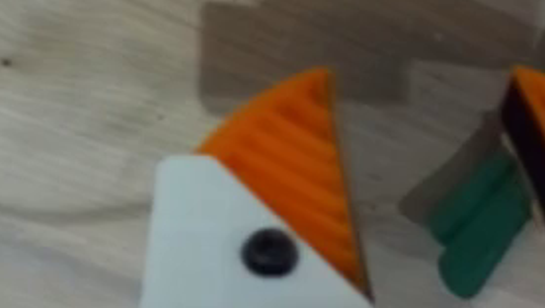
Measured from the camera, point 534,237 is 23.7 cm away.
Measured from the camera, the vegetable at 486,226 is 22.5 cm away.
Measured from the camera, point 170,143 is 22.2 cm away.
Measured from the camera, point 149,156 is 22.5 cm away.
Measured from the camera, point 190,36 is 20.6 cm away.
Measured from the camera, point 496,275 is 24.5 cm away.
